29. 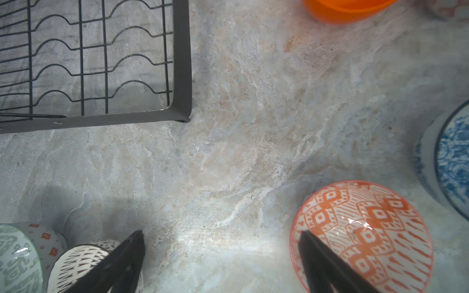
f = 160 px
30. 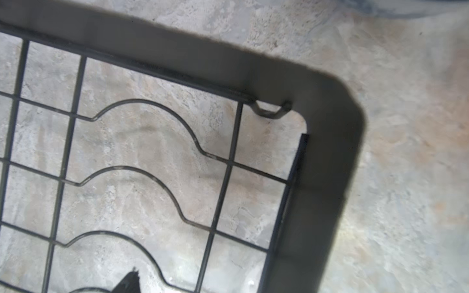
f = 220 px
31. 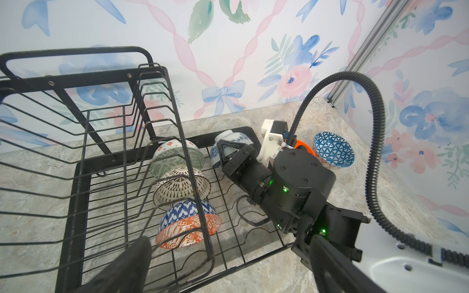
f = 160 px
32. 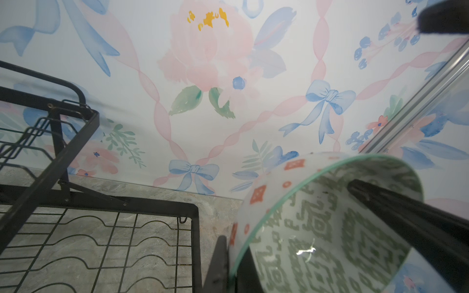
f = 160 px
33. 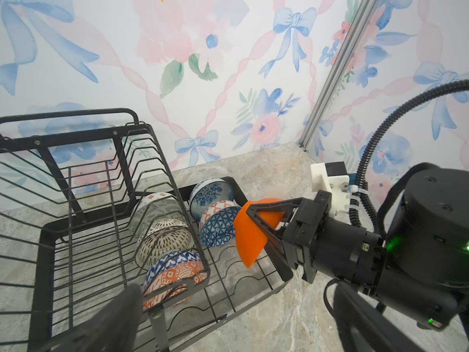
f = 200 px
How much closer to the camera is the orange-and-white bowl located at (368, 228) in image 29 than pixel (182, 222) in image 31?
3.0 in
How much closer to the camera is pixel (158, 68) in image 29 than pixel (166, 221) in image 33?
5.2 in
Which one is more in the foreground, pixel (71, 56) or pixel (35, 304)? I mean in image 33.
pixel (35, 304)
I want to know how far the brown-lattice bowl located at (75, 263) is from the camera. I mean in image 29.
~8.3 in
